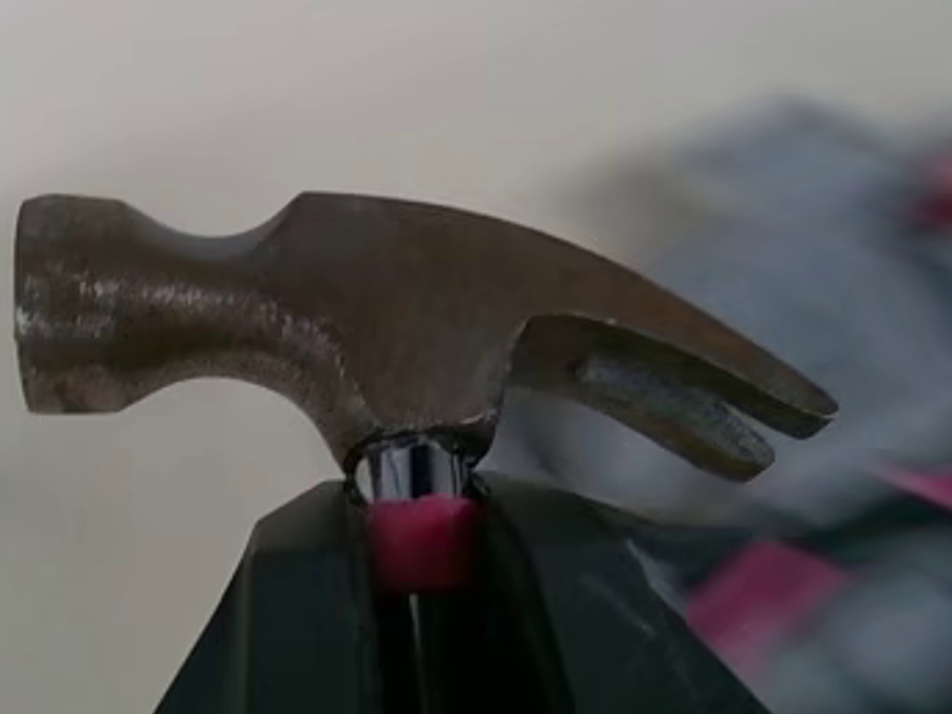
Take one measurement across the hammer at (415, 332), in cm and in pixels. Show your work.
Physical size ≈ 6.8 cm
Edges: (15, 321), (751, 342)
Size in pixels = √((751 − 15)² + (342 − 321)²) = 736 px
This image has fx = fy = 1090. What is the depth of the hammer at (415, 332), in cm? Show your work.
Distance from the camera = focal length × physical size ÷ size in pixels = 1090 × 6.8 ÷ 736 = 10.1 cm
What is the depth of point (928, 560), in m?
0.18
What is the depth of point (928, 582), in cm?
18.0
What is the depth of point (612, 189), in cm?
24.0
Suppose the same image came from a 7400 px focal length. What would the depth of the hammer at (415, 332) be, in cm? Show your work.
Distance from the camera = focal length × physical size ÷ size in pixels = 7400 × 6.8 ÷ 736 = 68.4 cm
